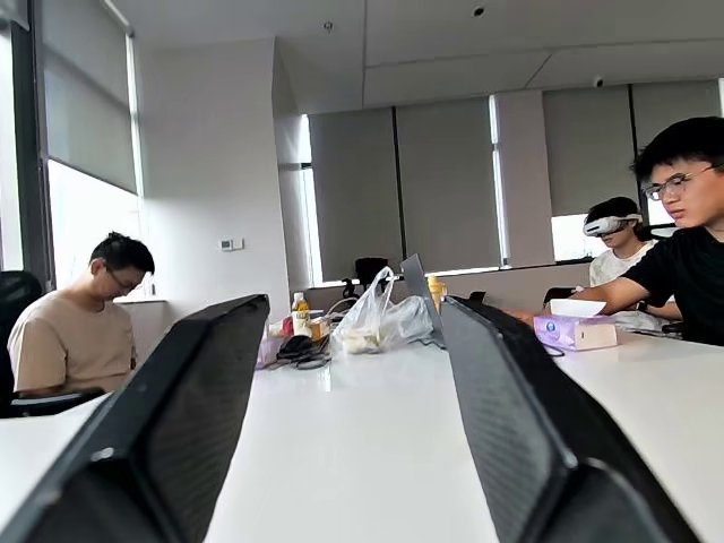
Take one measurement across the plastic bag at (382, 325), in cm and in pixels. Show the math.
Actual span ≈ 17.2 cm
Edge pixels: (355, 304), (405, 343)
Apparent span = √((405 − 355)² + (343 − 304)²) = 63 px
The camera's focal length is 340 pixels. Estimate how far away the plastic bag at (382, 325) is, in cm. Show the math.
Depth = focal length × actual span ÷ apparent span = 340 × 17.2 ÷ 63 = 92.8 cm
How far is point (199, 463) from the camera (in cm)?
6.4
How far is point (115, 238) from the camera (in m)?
1.236
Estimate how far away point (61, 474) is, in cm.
4.4
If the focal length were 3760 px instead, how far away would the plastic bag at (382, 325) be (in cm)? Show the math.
Depth = focal length × actual span ÷ apparent span = 3760 × 17.2 ÷ 63 = 1026.5 cm
